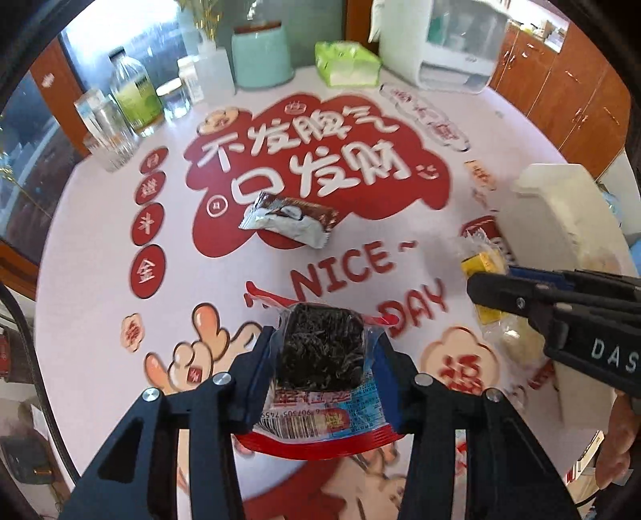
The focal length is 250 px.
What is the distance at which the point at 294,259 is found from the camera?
0.222 meters

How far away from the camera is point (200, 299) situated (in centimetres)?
20.8

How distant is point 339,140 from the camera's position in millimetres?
289

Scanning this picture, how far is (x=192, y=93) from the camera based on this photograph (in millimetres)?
328

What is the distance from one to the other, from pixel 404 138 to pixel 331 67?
0.651 feet

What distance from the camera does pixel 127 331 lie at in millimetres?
193

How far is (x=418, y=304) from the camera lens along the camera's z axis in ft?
0.669

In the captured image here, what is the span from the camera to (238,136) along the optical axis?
11.76 inches

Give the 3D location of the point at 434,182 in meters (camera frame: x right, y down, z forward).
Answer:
(0.139, -0.107, 0.260)

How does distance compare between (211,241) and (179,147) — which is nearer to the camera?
(211,241)

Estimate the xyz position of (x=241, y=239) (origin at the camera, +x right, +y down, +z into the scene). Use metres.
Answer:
(-0.075, -0.031, 0.231)

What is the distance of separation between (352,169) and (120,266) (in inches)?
11.77

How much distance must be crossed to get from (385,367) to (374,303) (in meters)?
0.121

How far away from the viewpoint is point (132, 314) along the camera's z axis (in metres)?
0.201

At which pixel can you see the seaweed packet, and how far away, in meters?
(321, 352), 0.098 meters

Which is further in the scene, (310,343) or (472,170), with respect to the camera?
(472,170)

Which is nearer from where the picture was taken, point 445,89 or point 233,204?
point 233,204

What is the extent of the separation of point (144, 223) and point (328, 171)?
234mm

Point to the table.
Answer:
(100,240)
